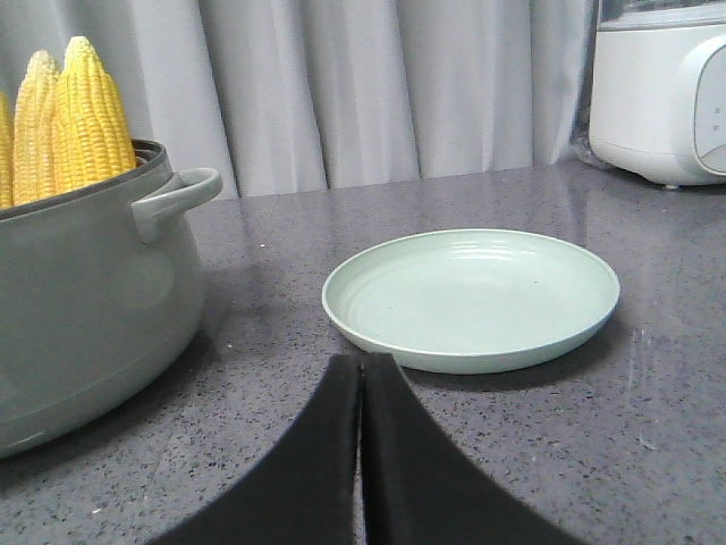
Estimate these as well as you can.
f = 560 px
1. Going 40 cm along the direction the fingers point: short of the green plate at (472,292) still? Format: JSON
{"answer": false}
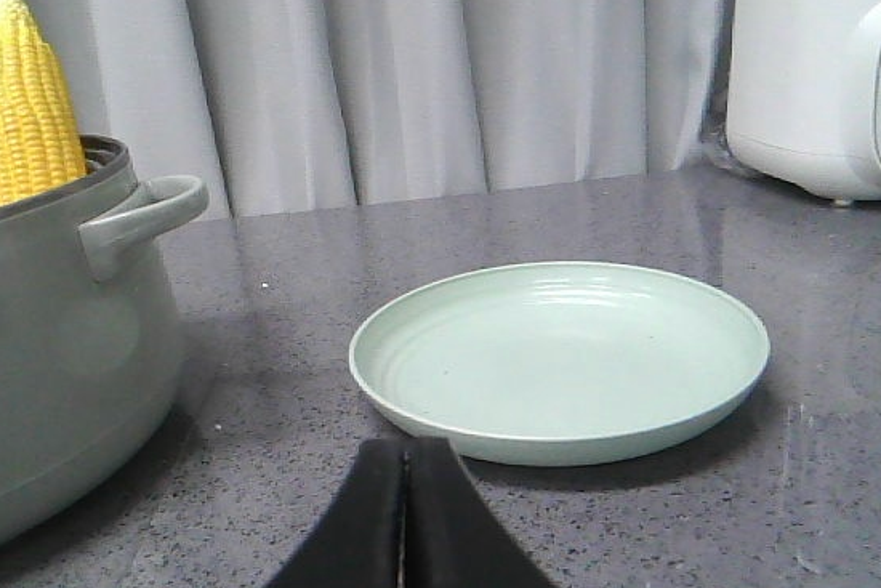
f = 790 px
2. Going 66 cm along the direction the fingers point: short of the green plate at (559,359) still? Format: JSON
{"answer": false}
